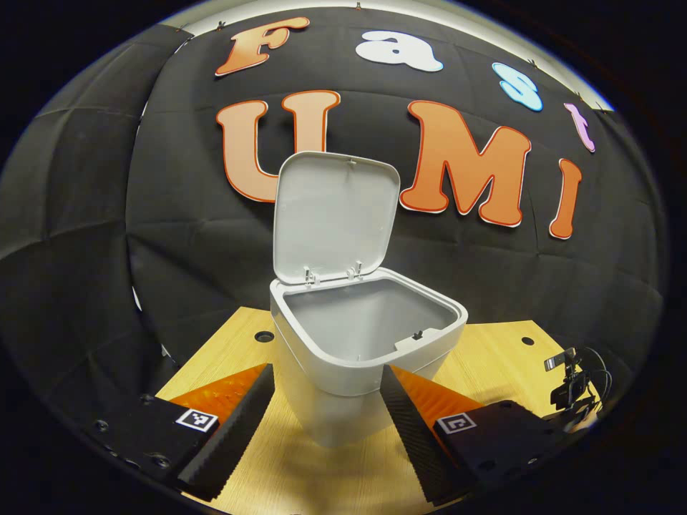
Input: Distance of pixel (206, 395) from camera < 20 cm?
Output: yes
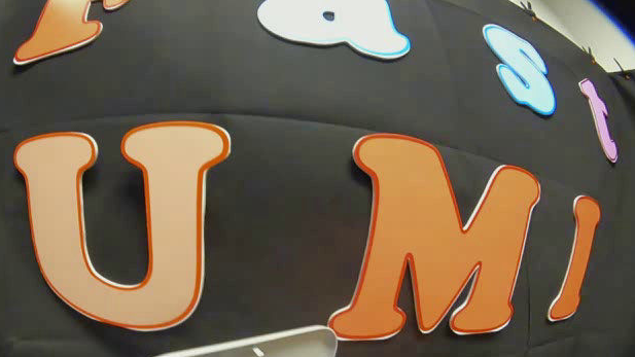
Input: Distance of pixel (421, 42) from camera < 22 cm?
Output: no
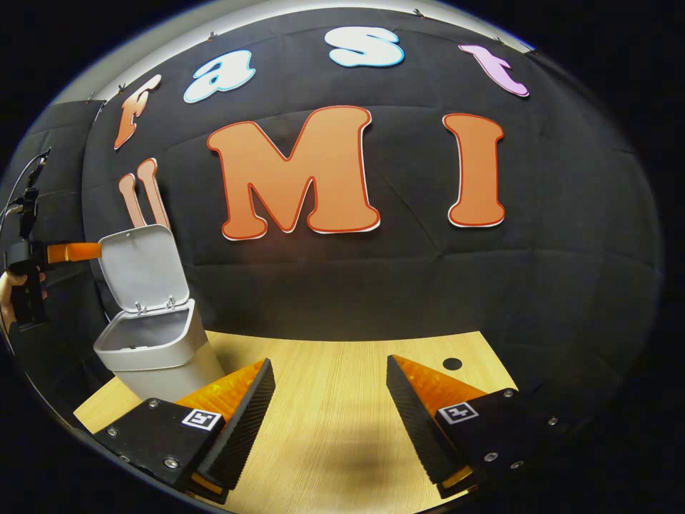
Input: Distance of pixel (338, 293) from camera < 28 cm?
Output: no
